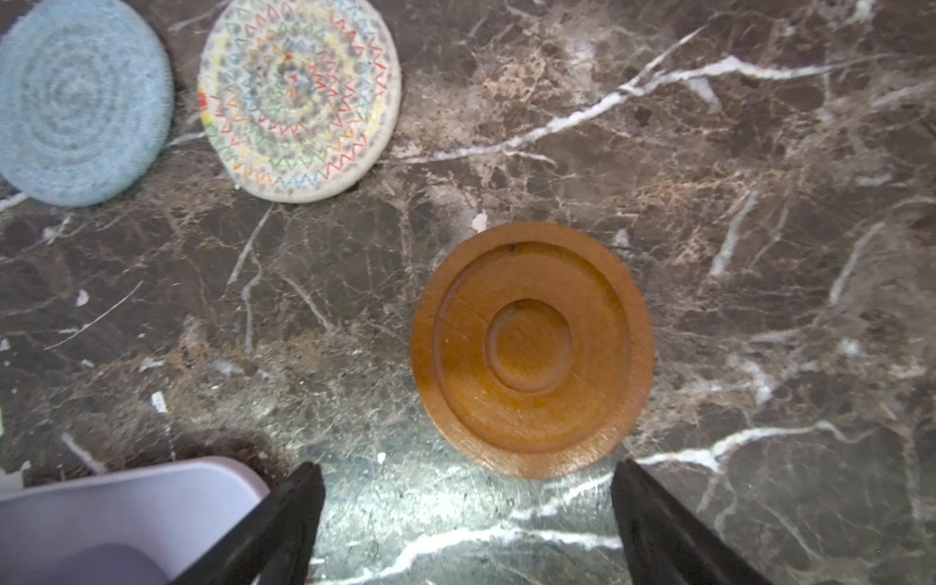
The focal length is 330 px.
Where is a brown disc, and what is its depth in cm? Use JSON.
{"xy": [534, 336], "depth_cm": 15.6}
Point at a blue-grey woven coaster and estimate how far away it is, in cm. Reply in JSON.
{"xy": [86, 74], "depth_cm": 17.1}
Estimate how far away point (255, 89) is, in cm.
16.5
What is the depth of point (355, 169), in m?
0.160
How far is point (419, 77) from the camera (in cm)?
16.5
